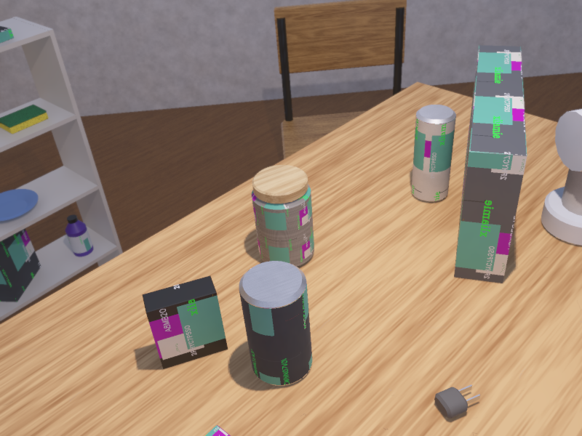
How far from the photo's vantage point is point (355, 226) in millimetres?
834

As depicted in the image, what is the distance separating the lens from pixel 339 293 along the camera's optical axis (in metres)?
0.73

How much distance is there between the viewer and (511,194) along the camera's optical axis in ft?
2.12

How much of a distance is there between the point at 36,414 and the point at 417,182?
1.860 feet

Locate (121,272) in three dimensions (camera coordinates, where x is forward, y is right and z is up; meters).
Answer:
(0.791, -0.226, -0.072)

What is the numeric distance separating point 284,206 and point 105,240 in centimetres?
139.2

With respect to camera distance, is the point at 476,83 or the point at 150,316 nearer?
the point at 150,316

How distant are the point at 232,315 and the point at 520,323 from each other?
331mm

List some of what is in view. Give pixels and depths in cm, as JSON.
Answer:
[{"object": "plug", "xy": [454, 401], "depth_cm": 57.4}, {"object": "can", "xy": [433, 152], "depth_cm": 81.3}, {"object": "box", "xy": [492, 165], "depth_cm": 63.2}]

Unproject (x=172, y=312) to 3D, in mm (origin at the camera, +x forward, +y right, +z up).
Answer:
(611, -122, -98)

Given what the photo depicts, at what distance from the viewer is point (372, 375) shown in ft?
2.06

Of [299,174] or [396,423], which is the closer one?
[396,423]

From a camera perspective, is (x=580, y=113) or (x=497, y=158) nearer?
(x=497, y=158)

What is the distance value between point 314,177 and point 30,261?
122.4 cm

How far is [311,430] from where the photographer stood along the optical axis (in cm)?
57.9

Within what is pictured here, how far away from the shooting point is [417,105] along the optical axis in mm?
1119

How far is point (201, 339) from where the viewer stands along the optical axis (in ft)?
2.12

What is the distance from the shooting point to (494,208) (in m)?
0.66
